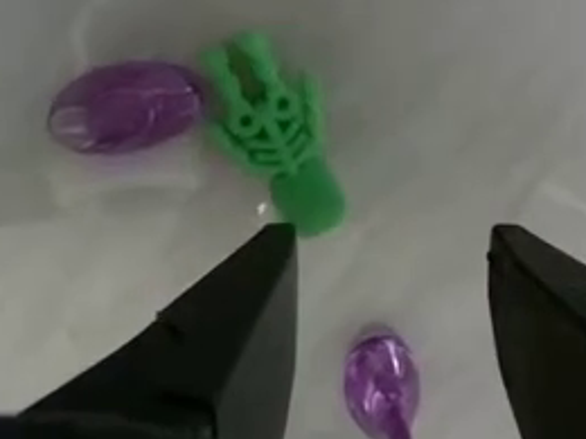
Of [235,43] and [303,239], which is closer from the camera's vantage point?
[235,43]

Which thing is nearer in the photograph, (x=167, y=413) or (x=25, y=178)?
(x=167, y=413)

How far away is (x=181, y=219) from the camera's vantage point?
0.128 m

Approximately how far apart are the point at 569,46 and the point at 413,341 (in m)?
0.062

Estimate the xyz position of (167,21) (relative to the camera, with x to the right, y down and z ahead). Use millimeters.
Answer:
(-20, -31, 115)

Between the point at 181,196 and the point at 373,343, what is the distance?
46mm

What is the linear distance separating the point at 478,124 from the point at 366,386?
54mm

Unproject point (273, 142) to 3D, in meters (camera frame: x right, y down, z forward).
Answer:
(-0.003, -0.012, 0.115)

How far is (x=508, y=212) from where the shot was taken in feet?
0.439

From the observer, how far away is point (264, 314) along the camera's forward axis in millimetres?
79

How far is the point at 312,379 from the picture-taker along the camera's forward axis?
143 millimetres

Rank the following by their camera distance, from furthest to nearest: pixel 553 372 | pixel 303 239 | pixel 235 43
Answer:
1. pixel 303 239
2. pixel 235 43
3. pixel 553 372

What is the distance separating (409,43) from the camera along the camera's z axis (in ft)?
0.394

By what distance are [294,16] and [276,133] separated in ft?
0.065

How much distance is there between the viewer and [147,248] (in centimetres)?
13.0

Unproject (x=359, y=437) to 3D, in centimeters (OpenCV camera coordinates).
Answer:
(1.3, 4.3, 15.0)

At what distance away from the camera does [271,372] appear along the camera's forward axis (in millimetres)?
84

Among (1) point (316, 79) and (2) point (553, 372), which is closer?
(2) point (553, 372)

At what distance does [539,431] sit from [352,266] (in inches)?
2.05

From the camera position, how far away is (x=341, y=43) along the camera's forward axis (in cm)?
11.9

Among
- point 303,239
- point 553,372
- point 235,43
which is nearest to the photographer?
point 553,372

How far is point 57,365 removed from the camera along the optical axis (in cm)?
13.7

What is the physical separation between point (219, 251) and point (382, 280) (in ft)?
0.099
